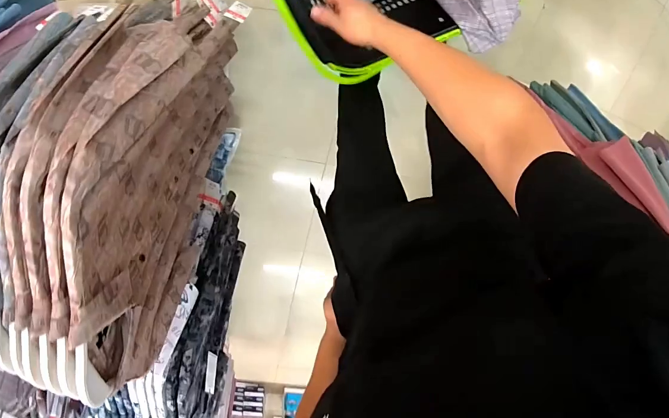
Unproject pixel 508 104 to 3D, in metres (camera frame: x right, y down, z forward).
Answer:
(0.182, -0.109, 0.340)

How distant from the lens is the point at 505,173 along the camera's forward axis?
13.26 inches

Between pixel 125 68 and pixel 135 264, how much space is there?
23.9 cm

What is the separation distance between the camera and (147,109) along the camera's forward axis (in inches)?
12.90

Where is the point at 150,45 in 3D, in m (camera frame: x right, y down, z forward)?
(-0.203, -0.174, 0.332)

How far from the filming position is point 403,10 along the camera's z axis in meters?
0.878

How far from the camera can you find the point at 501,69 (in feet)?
3.935

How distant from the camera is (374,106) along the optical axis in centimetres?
98.8

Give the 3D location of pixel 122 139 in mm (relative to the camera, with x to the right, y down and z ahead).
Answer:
(-195, -62, 289)

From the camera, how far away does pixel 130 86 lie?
0.972 feet

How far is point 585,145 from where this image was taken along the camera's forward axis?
58.4cm

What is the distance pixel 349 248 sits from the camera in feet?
2.114

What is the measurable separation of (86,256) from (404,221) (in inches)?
19.63

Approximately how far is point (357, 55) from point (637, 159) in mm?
597

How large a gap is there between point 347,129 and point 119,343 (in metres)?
0.697

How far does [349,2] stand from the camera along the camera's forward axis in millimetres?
500
